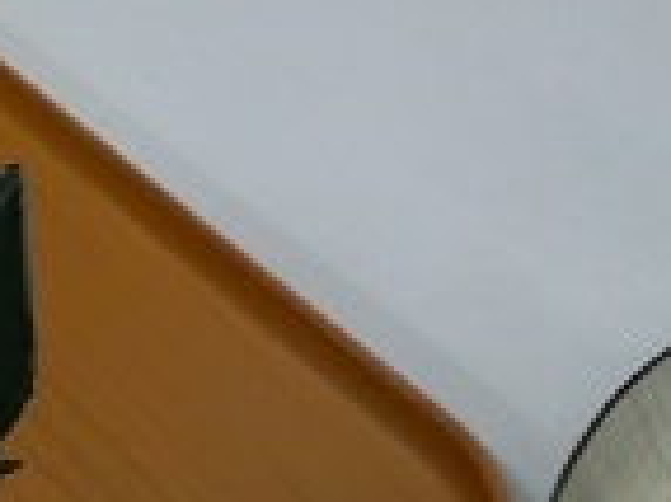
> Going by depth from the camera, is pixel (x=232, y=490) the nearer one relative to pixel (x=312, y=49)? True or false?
True.
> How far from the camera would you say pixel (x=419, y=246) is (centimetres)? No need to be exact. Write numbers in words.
Twenty-seven centimetres.
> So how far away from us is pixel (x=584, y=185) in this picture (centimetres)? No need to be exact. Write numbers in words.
Twenty-nine centimetres.
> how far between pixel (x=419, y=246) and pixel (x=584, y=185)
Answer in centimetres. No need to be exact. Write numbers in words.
Five centimetres.
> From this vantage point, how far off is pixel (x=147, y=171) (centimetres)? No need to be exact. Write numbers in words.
Thirty centimetres.
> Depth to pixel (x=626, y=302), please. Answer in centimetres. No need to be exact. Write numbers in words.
Twenty-six centimetres.
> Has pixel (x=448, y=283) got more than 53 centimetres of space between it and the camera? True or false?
False.
